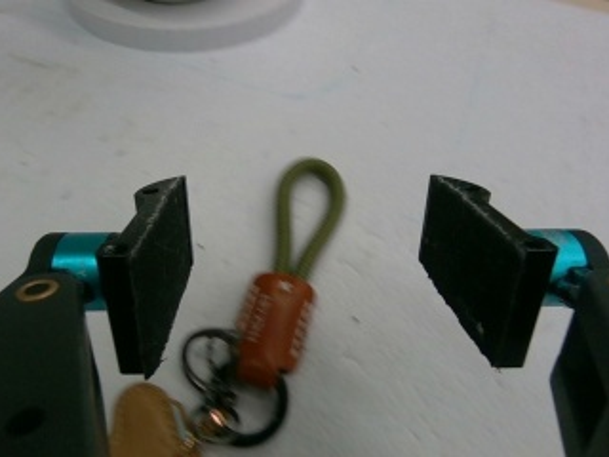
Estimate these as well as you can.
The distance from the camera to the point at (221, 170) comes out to 0.193 meters.
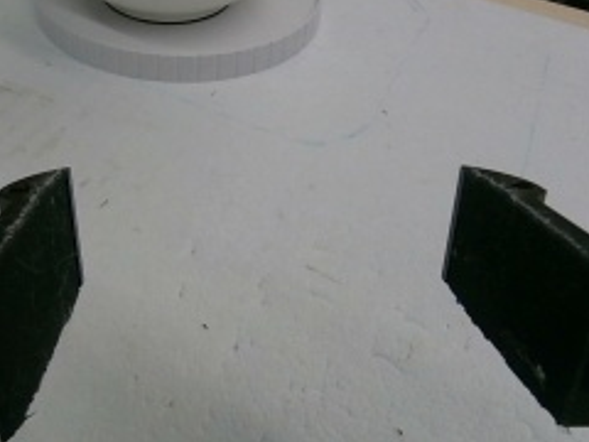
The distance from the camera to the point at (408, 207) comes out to 0.228 meters.
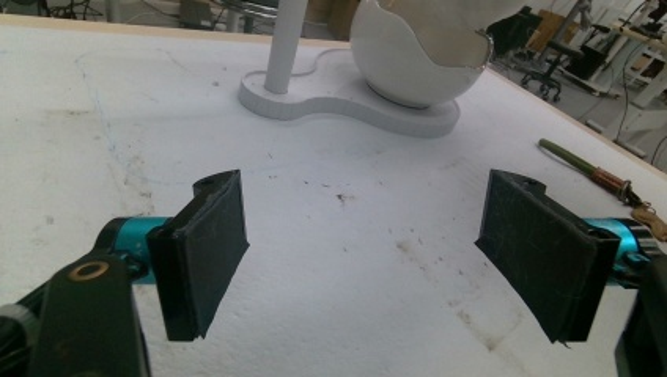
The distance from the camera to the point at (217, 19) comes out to 2.062 meters.
